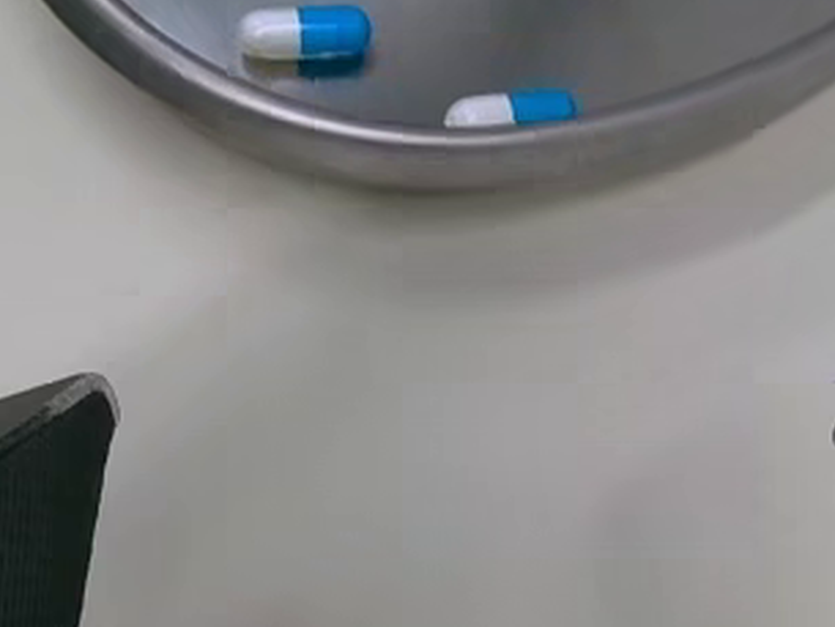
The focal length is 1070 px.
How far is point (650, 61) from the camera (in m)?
0.163
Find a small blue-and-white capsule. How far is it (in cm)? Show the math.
Pixel: (288, 31)
Opposite edges: (239, 32), (370, 32)
Apparent size = 370 - 239 = 131 px
Physical size ≈ 1.9 cm
Distance from the camera = focal length × physical size / apparent size = 1070 × 1.9 / 131 = 15.5 cm
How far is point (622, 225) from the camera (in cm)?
15.4
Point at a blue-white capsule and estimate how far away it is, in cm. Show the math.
Pixel: (477, 119)
Opposite edges: (447, 114), (575, 104)
Apparent size = √((575 - 447)² + (114 - 104)²) = 128 px
Physical size ≈ 1.9 cm
Distance from the camera = focal length × physical size / apparent size = 1070 × 1.9 / 128 = 15.9 cm
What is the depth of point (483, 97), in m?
0.152
